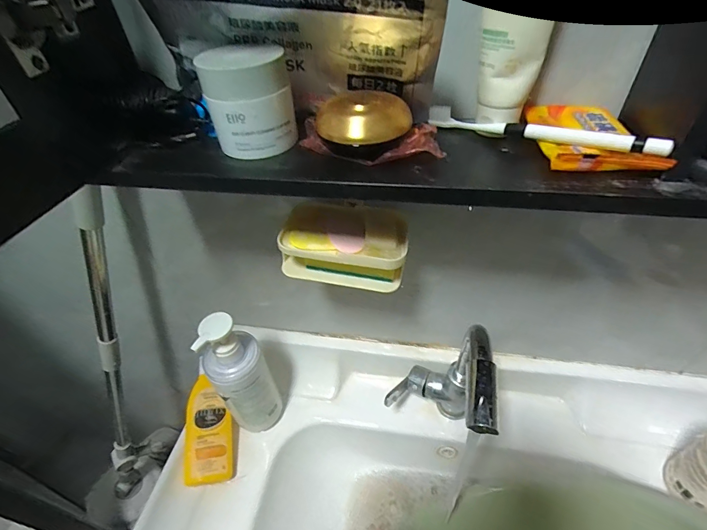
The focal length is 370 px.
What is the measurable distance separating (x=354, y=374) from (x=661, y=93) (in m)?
0.536

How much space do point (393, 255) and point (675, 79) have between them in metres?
0.268

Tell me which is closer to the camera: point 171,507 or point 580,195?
point 580,195

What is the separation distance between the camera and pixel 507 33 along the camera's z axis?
0.914ft

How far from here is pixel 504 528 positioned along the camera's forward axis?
0.451m

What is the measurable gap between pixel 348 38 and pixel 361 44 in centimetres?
1.1

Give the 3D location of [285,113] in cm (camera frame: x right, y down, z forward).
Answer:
(-5.8, -12.8, 31.4)

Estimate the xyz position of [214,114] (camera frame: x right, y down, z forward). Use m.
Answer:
(-0.115, -0.124, 0.308)

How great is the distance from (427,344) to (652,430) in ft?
1.142

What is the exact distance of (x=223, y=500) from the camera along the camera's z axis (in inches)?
21.19

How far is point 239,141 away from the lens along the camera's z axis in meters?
0.312

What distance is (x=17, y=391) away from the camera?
110.0 centimetres

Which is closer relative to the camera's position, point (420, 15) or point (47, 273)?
point (420, 15)

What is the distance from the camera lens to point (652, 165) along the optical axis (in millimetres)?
252

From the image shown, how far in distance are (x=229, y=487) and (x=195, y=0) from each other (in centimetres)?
59.9

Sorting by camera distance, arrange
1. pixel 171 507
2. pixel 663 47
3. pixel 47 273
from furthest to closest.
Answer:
pixel 47 273 → pixel 171 507 → pixel 663 47

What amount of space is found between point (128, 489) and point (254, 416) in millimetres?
732

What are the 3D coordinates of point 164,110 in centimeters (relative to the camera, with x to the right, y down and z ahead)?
(-16.9, -13.8, 33.3)

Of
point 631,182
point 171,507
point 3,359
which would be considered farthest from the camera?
point 3,359

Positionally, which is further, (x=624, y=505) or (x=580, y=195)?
(x=624, y=505)

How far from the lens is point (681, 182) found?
0.259 m

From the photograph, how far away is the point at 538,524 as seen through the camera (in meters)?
0.441

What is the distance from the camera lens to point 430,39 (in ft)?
0.944
